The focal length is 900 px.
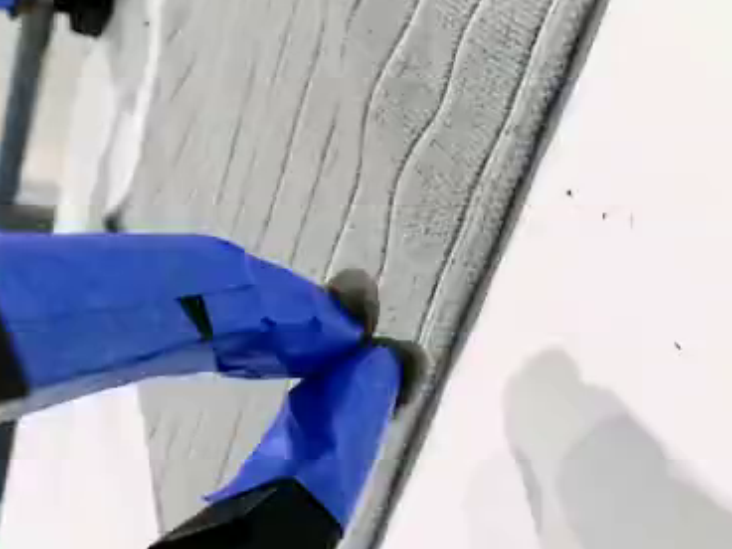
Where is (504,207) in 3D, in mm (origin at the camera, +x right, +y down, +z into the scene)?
(25, -12, 162)

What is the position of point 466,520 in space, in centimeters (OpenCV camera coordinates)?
(1.8, 4.4, 16.2)

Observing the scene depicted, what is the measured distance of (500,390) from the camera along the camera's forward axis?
157 mm

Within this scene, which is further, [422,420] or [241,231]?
[241,231]

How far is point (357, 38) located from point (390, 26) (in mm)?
20

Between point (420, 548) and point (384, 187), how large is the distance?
7.8 cm

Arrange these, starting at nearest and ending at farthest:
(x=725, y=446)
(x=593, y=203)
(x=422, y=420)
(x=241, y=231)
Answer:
(x=725, y=446), (x=593, y=203), (x=422, y=420), (x=241, y=231)

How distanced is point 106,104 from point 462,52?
0.436 m

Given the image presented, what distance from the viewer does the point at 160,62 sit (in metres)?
0.440

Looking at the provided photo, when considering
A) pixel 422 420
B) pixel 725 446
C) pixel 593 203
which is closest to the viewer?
pixel 725 446

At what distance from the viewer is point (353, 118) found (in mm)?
223

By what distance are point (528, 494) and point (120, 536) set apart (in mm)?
304

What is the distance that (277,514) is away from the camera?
96 mm

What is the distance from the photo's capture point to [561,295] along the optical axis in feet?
0.473

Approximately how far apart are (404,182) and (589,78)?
5.9cm

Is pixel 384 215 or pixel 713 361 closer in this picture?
pixel 713 361

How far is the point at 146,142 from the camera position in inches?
17.78

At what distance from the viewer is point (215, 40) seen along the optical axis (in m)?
0.353

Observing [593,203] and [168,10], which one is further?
[168,10]

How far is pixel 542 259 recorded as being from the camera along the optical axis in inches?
5.91

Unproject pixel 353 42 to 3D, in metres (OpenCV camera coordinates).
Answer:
(-0.003, -0.059, 0.229)

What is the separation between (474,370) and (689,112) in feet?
0.209

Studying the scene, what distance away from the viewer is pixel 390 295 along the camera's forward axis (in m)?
0.195
